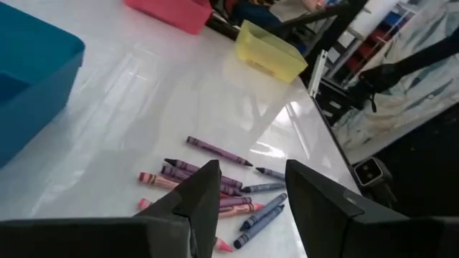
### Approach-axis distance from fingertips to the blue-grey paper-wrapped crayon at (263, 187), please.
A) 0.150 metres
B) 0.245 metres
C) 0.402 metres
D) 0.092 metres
A

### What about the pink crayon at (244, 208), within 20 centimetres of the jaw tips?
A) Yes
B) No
A

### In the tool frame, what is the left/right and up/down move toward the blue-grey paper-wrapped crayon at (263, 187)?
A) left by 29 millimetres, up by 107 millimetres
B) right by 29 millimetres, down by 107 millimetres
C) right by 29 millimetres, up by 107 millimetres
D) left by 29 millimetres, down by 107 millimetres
B

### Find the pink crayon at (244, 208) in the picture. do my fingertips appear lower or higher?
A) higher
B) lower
A

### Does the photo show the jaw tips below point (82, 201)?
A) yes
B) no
B

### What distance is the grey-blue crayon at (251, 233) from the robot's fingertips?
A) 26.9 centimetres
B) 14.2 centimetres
B

